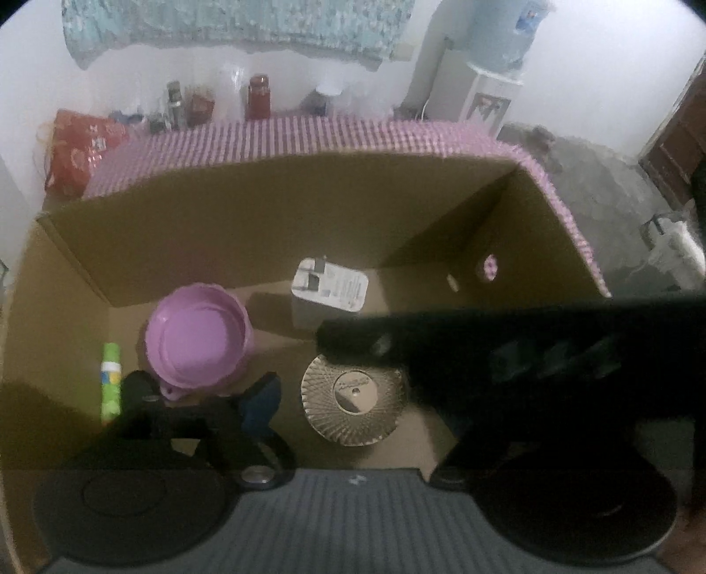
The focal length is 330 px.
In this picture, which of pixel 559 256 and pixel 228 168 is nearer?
pixel 228 168

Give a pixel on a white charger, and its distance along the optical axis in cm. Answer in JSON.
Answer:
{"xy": [329, 294], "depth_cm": 18.9}

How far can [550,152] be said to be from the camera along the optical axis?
4.594ft

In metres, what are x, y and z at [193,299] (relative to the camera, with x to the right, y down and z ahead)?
(-0.104, -0.003, 0.192)

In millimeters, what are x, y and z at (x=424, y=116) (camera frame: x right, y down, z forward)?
(300, -814, 1250)

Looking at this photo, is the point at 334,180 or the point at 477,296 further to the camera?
the point at 477,296

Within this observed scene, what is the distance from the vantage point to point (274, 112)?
1142 mm

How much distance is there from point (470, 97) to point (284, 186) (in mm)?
1217

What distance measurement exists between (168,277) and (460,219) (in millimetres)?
218

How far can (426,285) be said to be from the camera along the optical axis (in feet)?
0.86

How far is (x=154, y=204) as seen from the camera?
150 millimetres

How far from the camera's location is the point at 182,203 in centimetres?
15.8

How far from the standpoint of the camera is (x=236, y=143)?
31.7cm

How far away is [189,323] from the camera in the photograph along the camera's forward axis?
18.5 cm

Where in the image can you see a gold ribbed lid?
(353, 400)

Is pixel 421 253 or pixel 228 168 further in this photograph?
pixel 421 253

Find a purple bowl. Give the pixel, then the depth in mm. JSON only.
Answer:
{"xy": [199, 336], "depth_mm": 183}

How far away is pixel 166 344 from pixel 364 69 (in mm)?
1325

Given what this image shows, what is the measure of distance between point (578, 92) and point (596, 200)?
25.07 inches

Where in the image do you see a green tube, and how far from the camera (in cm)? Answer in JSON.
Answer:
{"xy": [110, 382], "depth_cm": 16.1}

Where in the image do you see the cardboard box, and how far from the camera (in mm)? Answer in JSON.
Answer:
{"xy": [265, 221], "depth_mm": 191}

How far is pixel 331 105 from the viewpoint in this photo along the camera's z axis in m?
1.09
